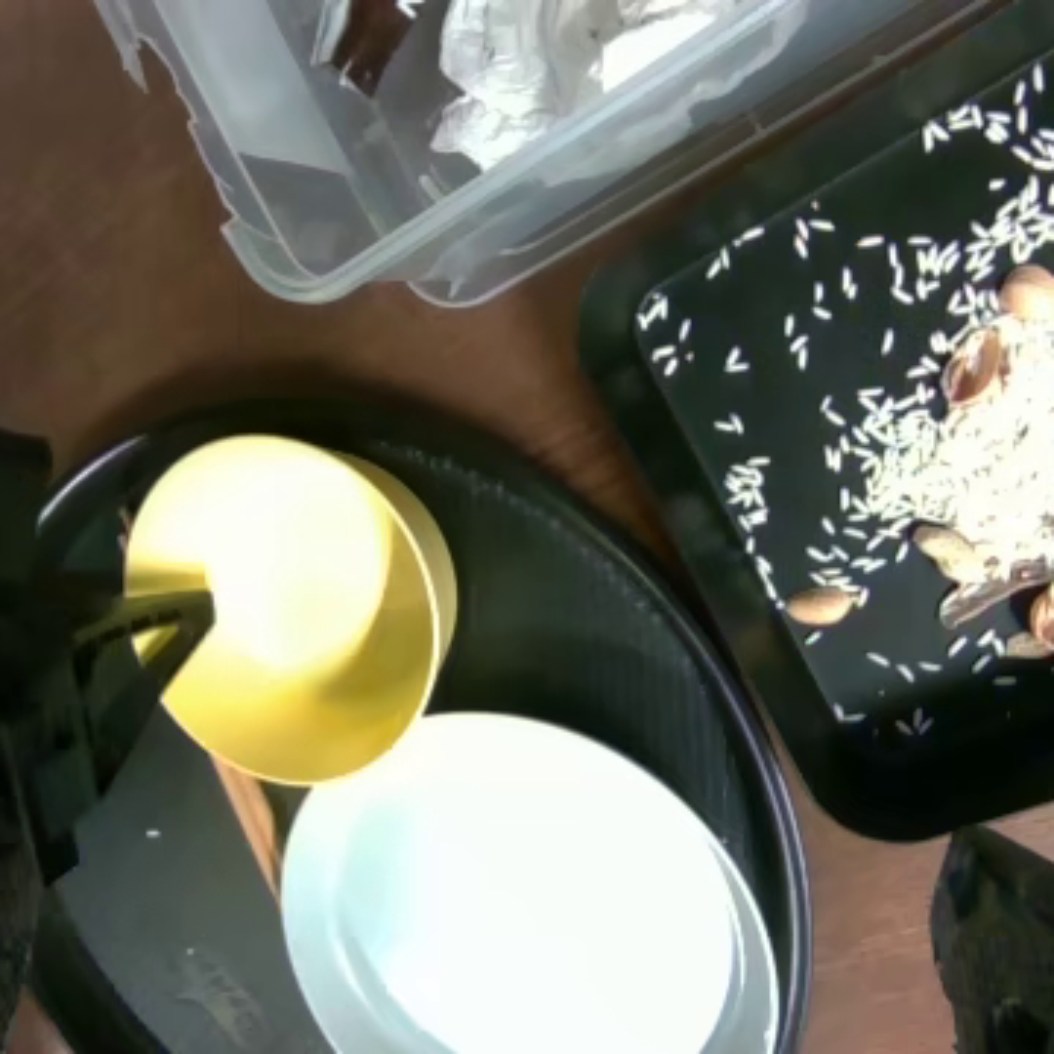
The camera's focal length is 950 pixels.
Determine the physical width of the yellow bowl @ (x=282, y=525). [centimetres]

11.4

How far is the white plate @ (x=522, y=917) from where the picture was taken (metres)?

0.353

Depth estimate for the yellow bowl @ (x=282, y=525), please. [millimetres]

348

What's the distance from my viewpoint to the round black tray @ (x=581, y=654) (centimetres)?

32.9

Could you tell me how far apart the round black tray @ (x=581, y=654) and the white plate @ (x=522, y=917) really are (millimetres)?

106

